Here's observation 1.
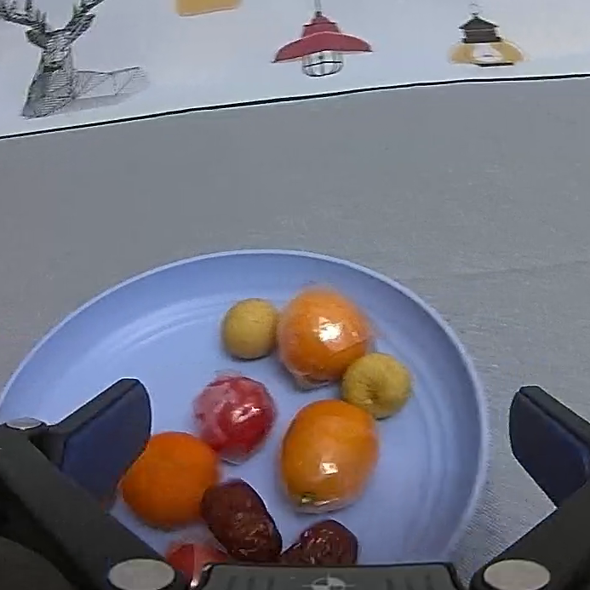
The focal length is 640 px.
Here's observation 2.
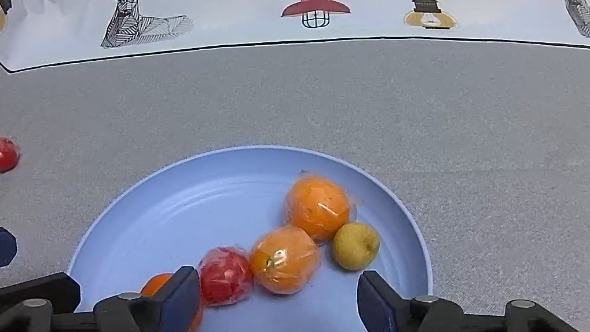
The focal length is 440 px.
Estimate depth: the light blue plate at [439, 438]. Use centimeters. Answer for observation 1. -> 24 cm
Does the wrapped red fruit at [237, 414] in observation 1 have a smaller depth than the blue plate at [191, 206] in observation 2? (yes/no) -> yes
